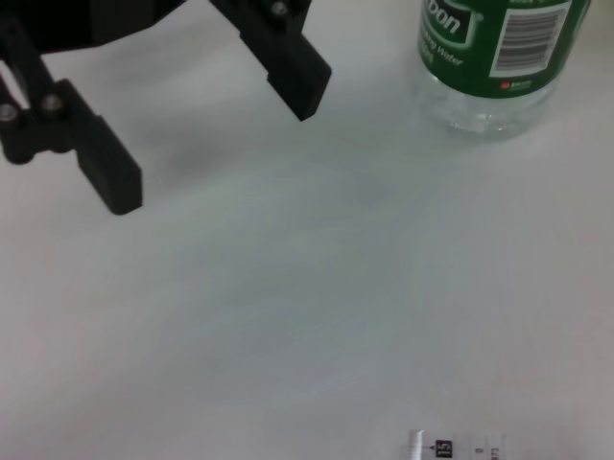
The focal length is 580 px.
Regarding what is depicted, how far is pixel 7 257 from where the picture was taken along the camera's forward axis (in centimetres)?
23.9

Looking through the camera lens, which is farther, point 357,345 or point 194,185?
point 194,185

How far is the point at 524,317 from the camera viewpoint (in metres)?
0.210

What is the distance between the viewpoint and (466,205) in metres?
0.233

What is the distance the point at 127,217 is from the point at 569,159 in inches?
7.24

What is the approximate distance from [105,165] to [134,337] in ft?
0.315

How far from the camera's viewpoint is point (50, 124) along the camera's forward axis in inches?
5.63

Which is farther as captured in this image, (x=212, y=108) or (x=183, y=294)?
(x=212, y=108)

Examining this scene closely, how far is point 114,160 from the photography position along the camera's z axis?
0.467 feet

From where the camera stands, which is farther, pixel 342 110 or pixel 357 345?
pixel 342 110

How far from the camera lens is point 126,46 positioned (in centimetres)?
28.9

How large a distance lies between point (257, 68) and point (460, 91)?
0.325 feet

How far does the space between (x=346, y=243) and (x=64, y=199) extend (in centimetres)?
12.2

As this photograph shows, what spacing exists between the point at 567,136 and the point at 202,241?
0.516ft

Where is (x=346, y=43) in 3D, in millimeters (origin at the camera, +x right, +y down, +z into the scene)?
(16, -90, 279)

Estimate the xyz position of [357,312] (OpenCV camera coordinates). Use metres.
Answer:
(0.016, 0.030, 0.216)

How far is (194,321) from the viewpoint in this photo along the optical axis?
219 mm

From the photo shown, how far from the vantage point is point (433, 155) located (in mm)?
246

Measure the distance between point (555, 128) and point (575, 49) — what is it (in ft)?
0.156

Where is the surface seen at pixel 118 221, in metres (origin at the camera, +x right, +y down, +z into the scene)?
(-0.081, -0.004, 0.243)

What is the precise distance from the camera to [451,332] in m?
0.210
